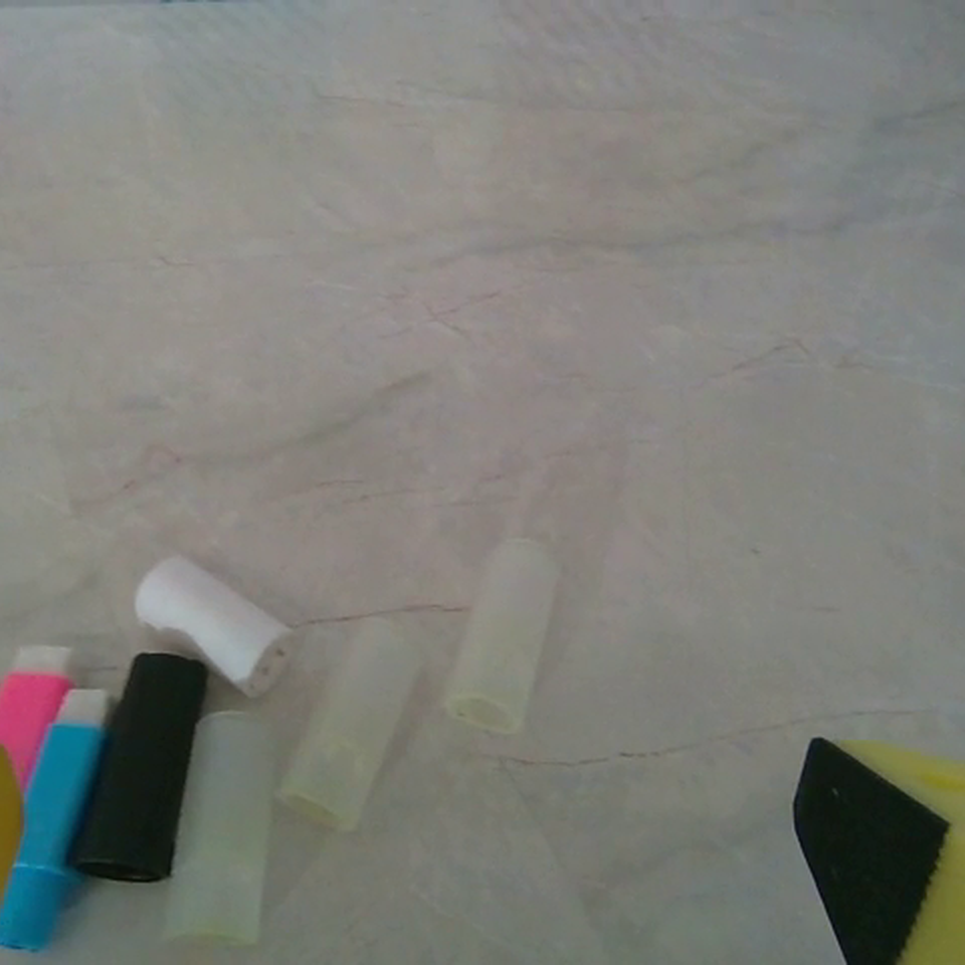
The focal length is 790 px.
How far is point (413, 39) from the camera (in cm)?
33.8
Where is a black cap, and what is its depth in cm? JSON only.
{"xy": [141, 764], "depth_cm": 13.8}
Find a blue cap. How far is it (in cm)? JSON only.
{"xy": [55, 805], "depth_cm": 13.3}
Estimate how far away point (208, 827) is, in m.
0.142
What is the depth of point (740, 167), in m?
0.271
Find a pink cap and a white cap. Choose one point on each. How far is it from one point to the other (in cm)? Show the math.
Pink cap: at (27, 714), depth: about 14.5 cm
White cap: at (212, 624), depth: about 15.3 cm
Offset in the image plane: about 3.6 cm
Depth offset = 15.3 - 14.5 = 0.8 cm
Straight-line distance = sqrt(offset in the image plane^2 + depth offset^2) = sqrt(3.6^2 + 0.8^2) = 3.7 cm
